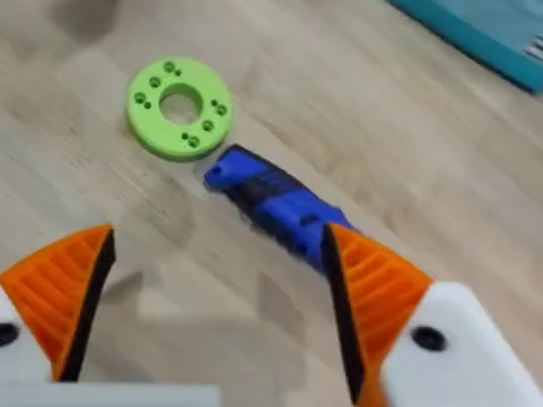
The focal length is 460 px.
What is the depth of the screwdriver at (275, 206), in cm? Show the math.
Physical span ≈ 5.0 cm
Endpoints: (261, 228), (294, 179)
Span in pixels = sqrt((294 - 261)^2 + (228 - 179)^2) = 59 px
Distance = focal length * physical span / span in pixels = 460 * 5.0 / 59 = 39.0 cm
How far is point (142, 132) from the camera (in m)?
0.373
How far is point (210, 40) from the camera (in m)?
0.422
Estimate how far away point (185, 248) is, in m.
0.384
